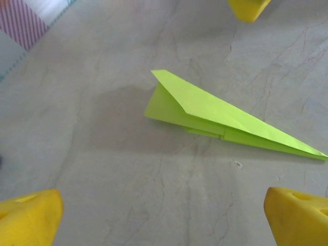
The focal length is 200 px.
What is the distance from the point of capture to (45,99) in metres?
0.365

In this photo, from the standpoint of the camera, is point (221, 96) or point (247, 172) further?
point (221, 96)

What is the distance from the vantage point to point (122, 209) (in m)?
0.217

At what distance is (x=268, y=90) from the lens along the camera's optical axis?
8.72 inches

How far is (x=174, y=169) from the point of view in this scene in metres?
0.217

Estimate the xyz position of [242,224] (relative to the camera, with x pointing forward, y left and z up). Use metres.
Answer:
(0.173, -0.070, -0.087)

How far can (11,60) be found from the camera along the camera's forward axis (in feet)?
1.636

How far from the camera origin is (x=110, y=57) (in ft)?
1.165

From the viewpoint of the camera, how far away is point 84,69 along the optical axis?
0.364 metres

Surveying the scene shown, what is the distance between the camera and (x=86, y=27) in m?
0.440

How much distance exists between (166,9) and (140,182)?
30.7 centimetres

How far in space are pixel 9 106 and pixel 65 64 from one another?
0.141 meters

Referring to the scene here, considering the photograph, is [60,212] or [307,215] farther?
[60,212]

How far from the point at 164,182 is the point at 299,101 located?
163 millimetres

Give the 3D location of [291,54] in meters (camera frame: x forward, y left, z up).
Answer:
(0.232, -0.153, 0.081)

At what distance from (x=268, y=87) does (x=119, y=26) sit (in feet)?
0.996

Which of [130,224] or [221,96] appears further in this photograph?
[221,96]
